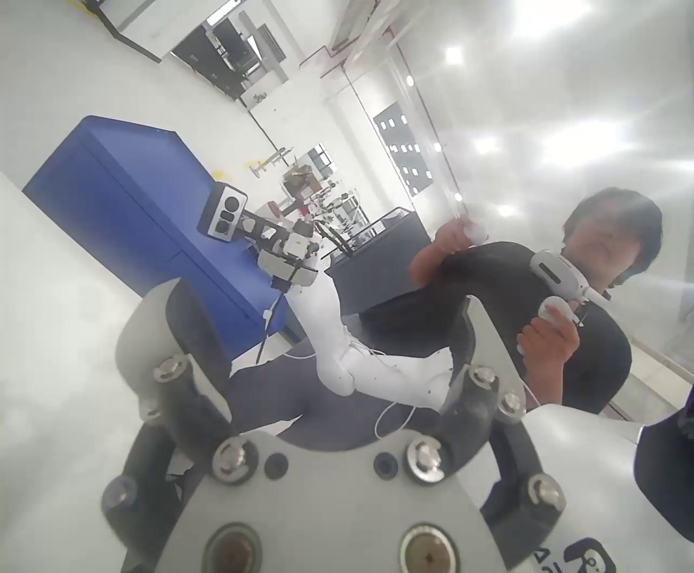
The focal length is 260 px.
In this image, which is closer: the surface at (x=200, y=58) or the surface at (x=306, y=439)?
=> The surface at (x=306, y=439)
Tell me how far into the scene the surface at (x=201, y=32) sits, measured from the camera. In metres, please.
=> 3.87 meters
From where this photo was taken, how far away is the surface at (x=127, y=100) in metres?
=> 2.31 meters
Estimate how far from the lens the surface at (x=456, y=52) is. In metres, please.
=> 4.31 meters
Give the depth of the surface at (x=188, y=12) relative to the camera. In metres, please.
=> 3.06 meters
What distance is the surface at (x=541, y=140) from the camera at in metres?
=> 4.07 meters
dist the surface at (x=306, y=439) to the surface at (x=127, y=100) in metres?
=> 3.35 meters
